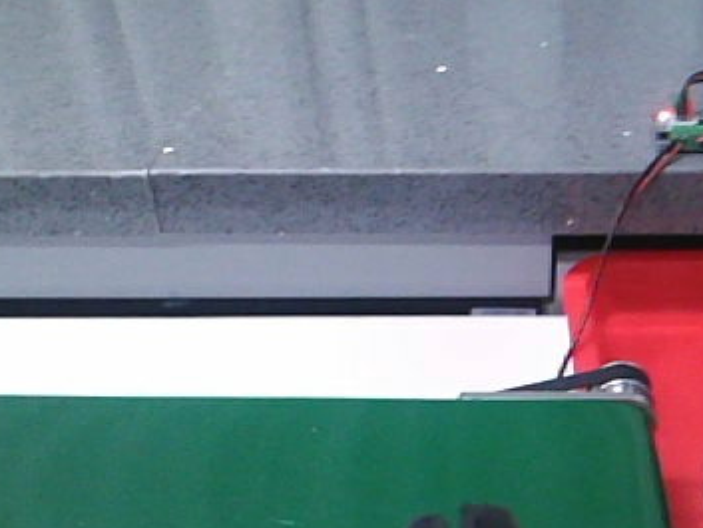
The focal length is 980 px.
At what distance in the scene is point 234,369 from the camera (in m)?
0.55

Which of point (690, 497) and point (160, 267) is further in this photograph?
point (160, 267)

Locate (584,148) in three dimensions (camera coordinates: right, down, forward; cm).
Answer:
(13.0, -6.5, 54.2)

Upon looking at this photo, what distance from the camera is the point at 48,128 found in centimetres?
61.5

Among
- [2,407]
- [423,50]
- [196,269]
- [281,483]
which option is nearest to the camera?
[281,483]

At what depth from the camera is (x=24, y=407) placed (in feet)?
1.36

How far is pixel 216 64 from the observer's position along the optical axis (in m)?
0.70

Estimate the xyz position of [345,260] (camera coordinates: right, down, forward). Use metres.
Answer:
(-0.003, -0.002, 0.575)

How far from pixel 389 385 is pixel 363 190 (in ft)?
0.35

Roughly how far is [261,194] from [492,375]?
0.16 meters

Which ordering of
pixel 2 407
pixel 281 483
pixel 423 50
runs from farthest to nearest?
pixel 423 50, pixel 2 407, pixel 281 483

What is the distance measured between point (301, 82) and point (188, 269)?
155mm

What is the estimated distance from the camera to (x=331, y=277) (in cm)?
58.4

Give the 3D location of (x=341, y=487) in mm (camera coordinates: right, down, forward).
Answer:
(-4, 81, 356)

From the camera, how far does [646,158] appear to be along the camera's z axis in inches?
20.62

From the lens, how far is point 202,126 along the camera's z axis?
0.60 meters

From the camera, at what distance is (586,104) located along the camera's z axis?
600 millimetres

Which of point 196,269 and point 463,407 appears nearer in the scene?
point 463,407

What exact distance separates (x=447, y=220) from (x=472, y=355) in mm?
77

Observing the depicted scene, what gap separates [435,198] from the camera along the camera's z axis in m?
0.54

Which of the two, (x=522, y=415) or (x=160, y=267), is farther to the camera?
(x=160, y=267)

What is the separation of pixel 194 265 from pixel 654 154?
272 mm

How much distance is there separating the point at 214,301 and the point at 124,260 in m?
0.06
